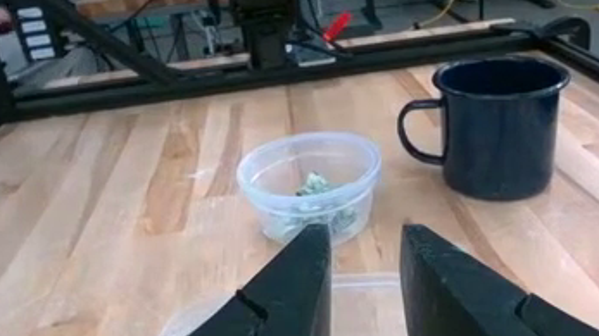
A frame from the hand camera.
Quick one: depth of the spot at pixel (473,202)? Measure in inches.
Roughly 17.1 in
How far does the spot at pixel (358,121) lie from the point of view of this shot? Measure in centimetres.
Roughly 61.2 cm
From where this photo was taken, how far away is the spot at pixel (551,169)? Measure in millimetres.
Roughly 441 mm
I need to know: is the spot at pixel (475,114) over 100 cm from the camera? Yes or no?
No
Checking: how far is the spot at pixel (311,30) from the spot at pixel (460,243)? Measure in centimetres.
Roughly 48.0 cm
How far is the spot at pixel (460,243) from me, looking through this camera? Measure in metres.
Roughly 0.390 m
